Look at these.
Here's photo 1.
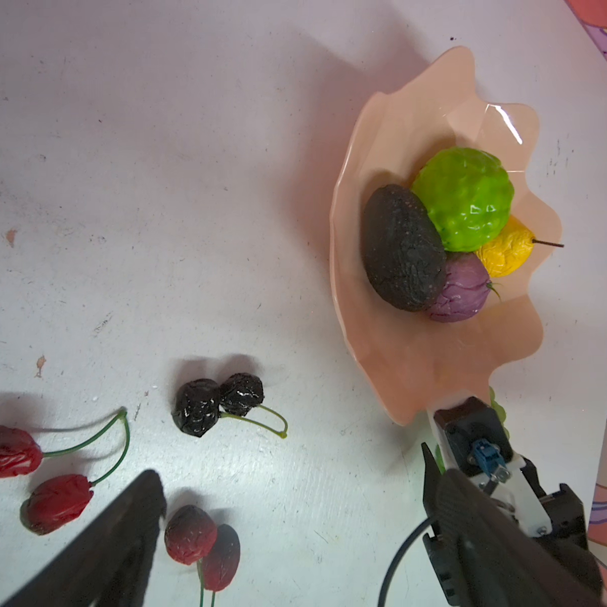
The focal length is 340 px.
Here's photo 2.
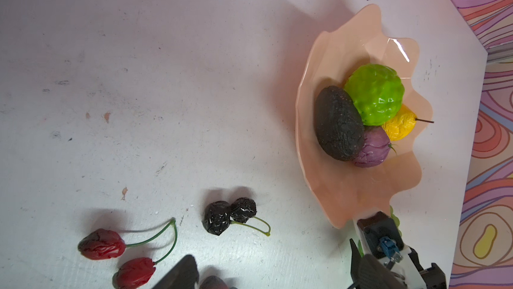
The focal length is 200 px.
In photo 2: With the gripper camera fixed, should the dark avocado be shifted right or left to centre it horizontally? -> left
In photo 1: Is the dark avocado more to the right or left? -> right
